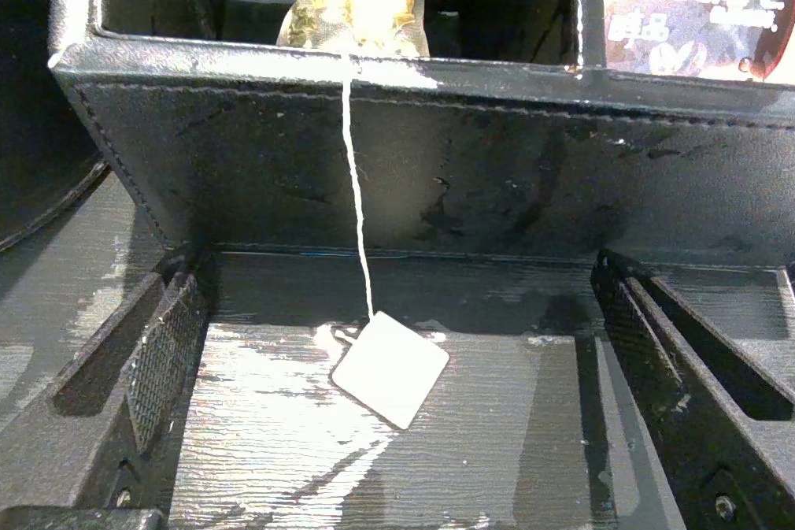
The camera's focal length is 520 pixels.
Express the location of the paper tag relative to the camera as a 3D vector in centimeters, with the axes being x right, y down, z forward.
(0.6, 1.9, 12.1)
